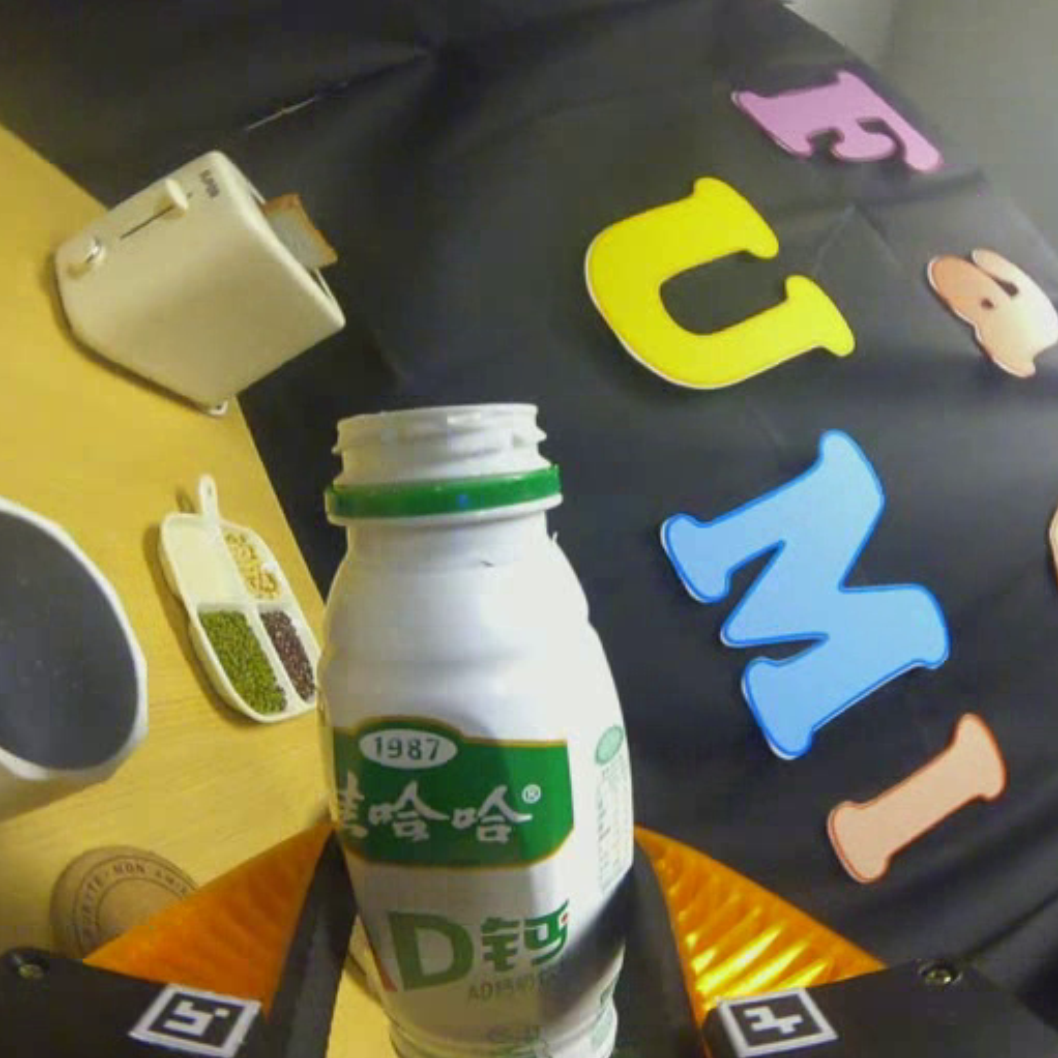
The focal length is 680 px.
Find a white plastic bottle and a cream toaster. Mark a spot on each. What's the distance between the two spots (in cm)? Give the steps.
White plastic bottle: pixel (473, 731), depth: about 9.4 cm
Cream toaster: pixel (197, 280), depth: about 42.6 cm
Gap in the image plane: about 35.0 cm
Depth gap = 42.6 - 9.4 = 33.2 cm
Total distance = sqrt(gap in the image plane^2 + depth gap^2) = sqrt(35.0^2 + 33.2^2) = 48.2 cm
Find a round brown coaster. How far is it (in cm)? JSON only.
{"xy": [114, 893], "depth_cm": 20.0}
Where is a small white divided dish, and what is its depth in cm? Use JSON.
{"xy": [237, 618], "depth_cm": 45.0}
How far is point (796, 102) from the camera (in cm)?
83.7
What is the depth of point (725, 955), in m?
0.084
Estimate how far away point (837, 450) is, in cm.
78.1
